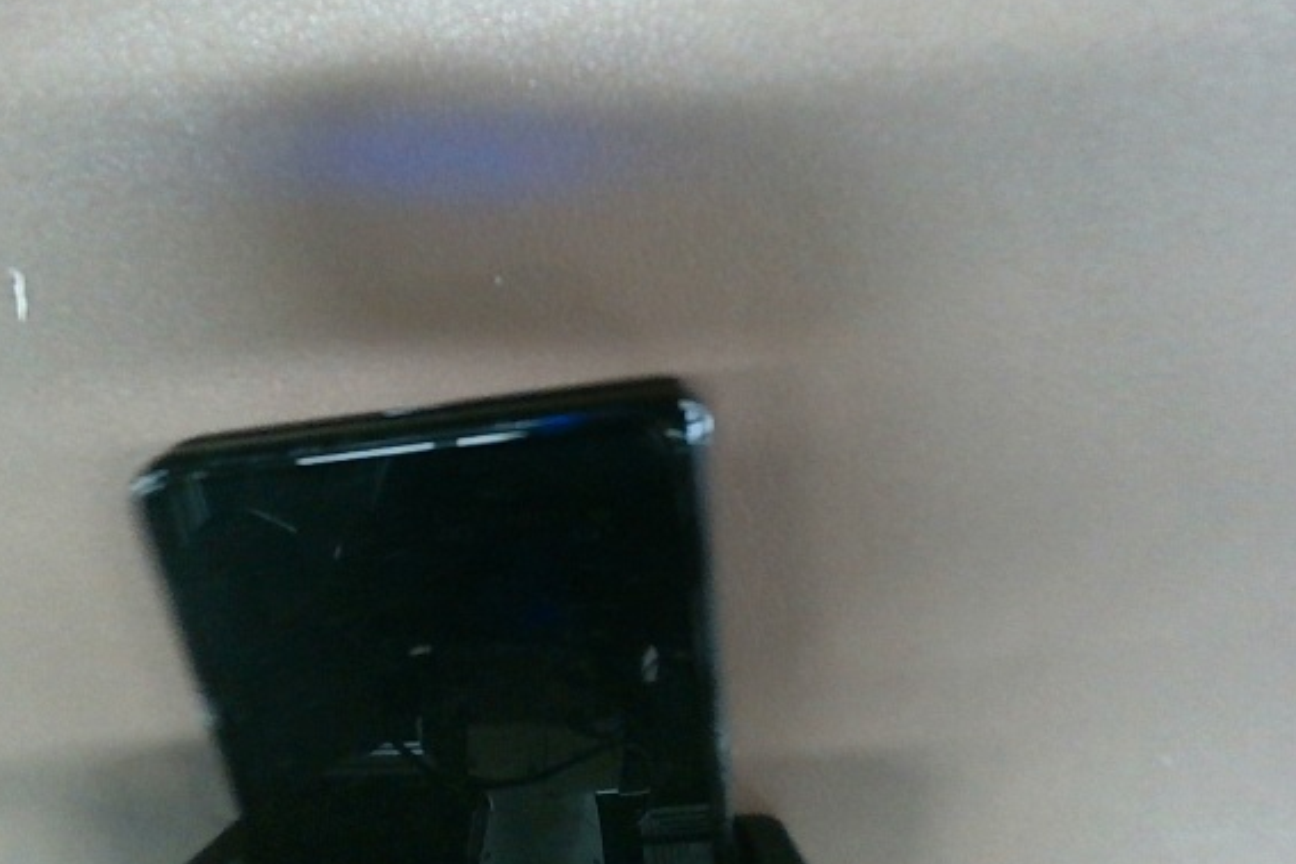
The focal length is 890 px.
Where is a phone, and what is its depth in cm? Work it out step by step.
Position in the image: (443, 605)
Opposite edges: (216, 741), (718, 715)
Apparent size = √((718 − 216)² + (741 − 715)²) = 503 px
True size ≈ 7.1 cm
Depth = focal length × true size / apparent size = 890 × 7.1 / 503 = 12.6 cm
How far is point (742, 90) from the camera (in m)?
0.100
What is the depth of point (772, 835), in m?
0.138
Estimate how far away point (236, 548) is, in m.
0.113
